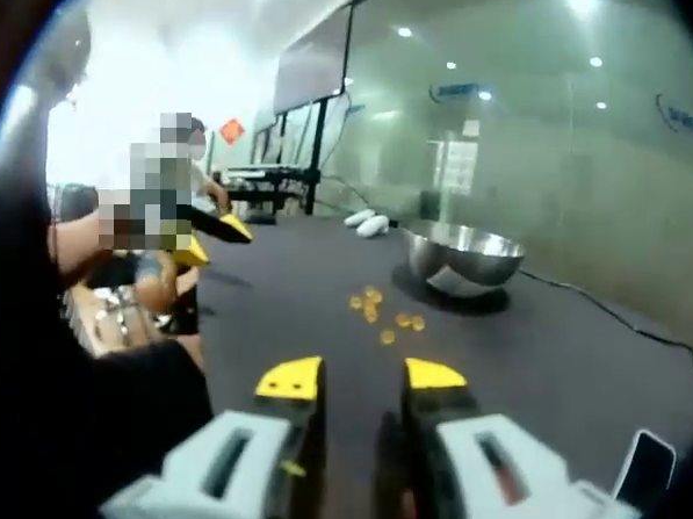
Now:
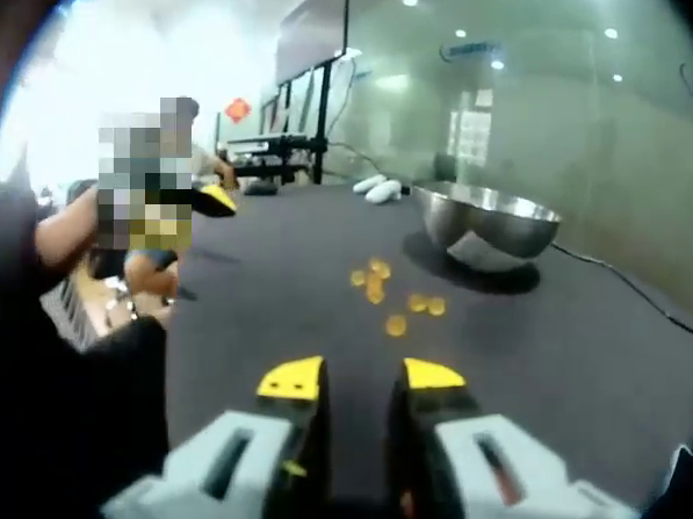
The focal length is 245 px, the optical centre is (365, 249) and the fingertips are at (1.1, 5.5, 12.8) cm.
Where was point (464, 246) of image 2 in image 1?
[441, 277]
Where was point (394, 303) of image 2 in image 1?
[385, 321]
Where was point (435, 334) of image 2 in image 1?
[419, 345]
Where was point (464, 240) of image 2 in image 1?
[441, 273]
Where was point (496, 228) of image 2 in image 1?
[468, 263]
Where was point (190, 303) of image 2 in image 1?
[213, 319]
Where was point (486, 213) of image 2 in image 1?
[459, 252]
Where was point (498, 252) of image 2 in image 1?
[469, 282]
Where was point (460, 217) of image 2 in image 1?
[438, 255]
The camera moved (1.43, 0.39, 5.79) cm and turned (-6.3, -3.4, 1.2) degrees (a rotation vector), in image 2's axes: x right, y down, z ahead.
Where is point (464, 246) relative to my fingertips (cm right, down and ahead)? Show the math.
In image 1: (441, 277)
Lens distortion: small
Corrected for the turn = (441, 277) rotated by (6.3, 3.4, -1.2) degrees = (457, 248)
Disparity in x = 457 − 464 = -7 px, too small to triangulate
Estimated depth ≈ 23.0 cm
Right of the camera ≈ 10.0 cm
Down from the camera ≈ -0.2 cm
From the fingertips = (right, down, depth) − fingertips = (10.0, -0.2, 23.0) − (1.1, 5.5, 12.8) = (8.9, -5.7, 10.2) cm
Is that point where the fingertips would close? no
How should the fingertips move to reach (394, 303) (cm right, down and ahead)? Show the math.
In image 1: (385, 321)
Lens distortion: too large to triangulate
Estimated depth ≈ 21.0 cm
Right of the camera ≈ 2.6 cm
Down from the camera ≈ 4.8 cm
From the fingertips = (right, down, depth) − fingertips = (2.6, 4.8, 21.0) − (1.1, 5.5, 12.8) = (1.5, -0.7, 8.2) cm
Is that point where the fingertips would close? no
